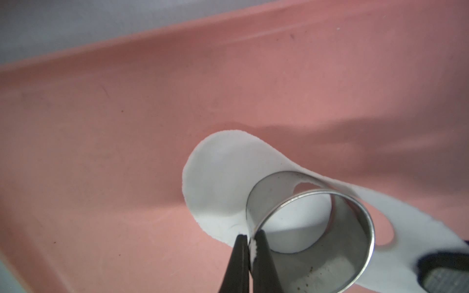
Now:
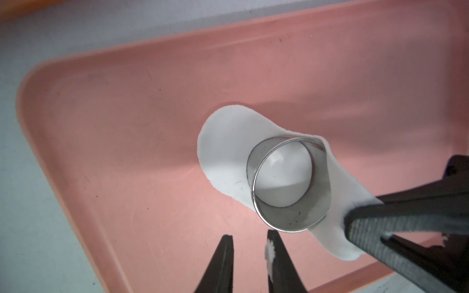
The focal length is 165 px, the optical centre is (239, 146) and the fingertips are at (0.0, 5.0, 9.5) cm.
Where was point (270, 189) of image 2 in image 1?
[275, 233]
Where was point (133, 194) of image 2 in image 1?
[100, 239]
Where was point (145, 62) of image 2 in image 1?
[99, 74]
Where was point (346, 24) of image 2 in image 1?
[392, 10]
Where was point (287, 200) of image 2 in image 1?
[296, 245]
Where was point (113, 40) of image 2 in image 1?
[50, 42]
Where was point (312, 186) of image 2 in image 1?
[329, 230]
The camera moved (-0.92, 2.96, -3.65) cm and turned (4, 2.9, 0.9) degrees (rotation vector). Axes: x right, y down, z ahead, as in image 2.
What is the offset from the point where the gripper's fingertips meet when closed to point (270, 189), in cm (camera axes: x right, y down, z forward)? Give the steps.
Same point in image 1: (275, 233)
Lens distortion: small
With the camera's turn undone = (275, 233) rotated by (-4, -2.9, -0.9) degrees = (269, 247)
Disparity in y = 247 - 189 = 58 px
Pixels from centre = 247 - 146 = 101 px
Depth = (focal length * move down - pixels from centre * move ahead) / disparity = (165 * 2.96 - 101 * (-3.65)) / 58 = (488.4 - (-368.65)) / 58 = 857.05 / 58 = 14.8 cm
Right of the camera ≈ 2.8 cm
Down from the camera ≈ 3.7 cm
Offset = (right, down, depth) - fingertips = (2.8, 3.7, 14.8) - (0.0, 5.0, 9.5) = (2.8, -1.3, 5.3) cm
Between the fingers? no
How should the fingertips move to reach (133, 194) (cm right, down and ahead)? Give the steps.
Same point in image 1: (100, 239)
Lens distortion: small
With the camera's turn undone = (100, 239) rotated by (-4, -2.9, -0.9) degrees = (80, 262)
Disparity in y = 262 - 194 = 68 px
Pixels from centre = 262 - 146 = 116 px
Depth = (focal length * move down - pixels from centre * move ahead) / disparity = (165 * 2.96 - 116 * (-3.65)) / 68 = (488.4 - (-423.4)) / 68 = 911.8 / 68 = 13.4 cm
Right of the camera ≈ -8.7 cm
Down from the camera ≈ 3.7 cm
Offset = (right, down, depth) - fingertips = (-8.7, 3.7, 13.4) - (0.0, 5.0, 9.5) = (-8.7, -1.3, 3.9) cm
Between the fingers? no
